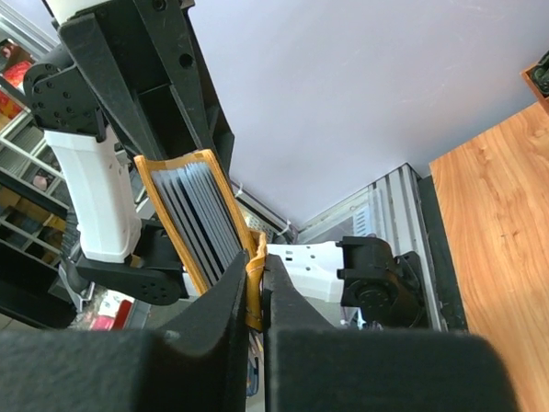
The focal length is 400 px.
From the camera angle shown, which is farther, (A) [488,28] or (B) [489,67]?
(B) [489,67]

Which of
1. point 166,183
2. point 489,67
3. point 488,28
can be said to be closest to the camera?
point 166,183

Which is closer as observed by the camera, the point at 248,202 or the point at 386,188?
the point at 386,188

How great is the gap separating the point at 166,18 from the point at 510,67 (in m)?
0.584

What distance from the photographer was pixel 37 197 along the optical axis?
13.593 feet

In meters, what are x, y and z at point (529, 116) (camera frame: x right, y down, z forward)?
(0.389, -0.137, 0.597)

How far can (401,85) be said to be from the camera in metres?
0.647

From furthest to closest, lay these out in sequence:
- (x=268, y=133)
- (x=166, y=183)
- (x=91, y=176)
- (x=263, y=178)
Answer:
(x=263, y=178) → (x=268, y=133) → (x=91, y=176) → (x=166, y=183)

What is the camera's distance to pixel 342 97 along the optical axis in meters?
0.676

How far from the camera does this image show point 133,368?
0.105ft

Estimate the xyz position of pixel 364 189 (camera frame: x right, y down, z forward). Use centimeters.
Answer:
(18.3, -3.3, 80.2)

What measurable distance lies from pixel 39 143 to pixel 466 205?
4385mm

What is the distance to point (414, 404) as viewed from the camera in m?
0.030

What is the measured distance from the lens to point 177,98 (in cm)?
21.7

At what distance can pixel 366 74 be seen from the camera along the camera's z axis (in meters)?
0.641

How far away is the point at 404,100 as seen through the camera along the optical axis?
665 millimetres

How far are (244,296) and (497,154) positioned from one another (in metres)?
0.617

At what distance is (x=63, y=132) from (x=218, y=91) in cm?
38.9

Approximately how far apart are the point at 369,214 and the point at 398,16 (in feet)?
1.115

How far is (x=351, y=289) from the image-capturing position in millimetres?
462

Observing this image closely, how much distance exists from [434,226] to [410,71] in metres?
0.251

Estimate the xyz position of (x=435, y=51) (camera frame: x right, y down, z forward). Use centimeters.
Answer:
(24.7, -23.6, 60.3)

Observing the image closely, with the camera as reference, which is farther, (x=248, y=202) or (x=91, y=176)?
(x=248, y=202)
